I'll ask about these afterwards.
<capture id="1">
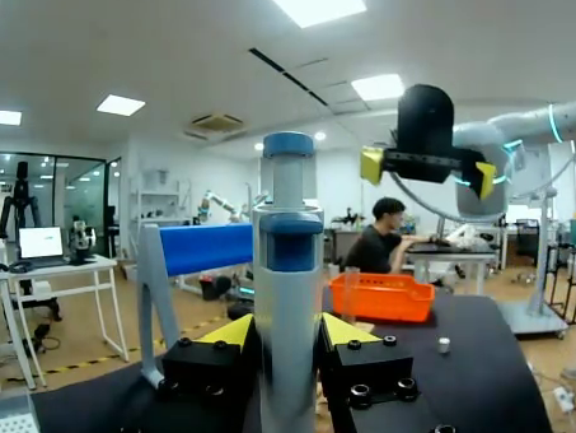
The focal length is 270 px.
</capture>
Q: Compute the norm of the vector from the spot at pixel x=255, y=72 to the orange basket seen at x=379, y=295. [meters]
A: 2.83 meters
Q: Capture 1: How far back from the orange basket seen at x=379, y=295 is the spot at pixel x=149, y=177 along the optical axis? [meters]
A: 3.78 meters
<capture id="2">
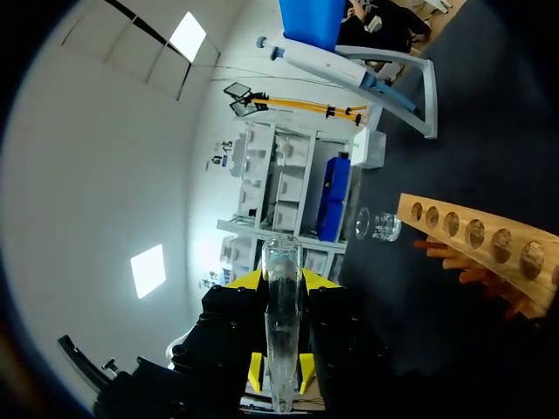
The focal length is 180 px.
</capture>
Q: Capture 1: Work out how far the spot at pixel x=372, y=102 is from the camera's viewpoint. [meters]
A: 3.60 meters
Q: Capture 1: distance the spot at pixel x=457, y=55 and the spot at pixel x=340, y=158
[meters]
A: 3.83 meters
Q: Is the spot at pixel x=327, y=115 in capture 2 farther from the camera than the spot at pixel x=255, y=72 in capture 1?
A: no
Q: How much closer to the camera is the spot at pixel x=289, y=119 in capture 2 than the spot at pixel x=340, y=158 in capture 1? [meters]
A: 3.59 meters
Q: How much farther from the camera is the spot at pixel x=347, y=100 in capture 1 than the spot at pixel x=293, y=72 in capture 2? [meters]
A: 1.43 meters
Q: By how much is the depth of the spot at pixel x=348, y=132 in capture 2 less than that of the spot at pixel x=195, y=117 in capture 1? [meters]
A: 1.86 meters
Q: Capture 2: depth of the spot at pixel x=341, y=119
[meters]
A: 2.12 meters
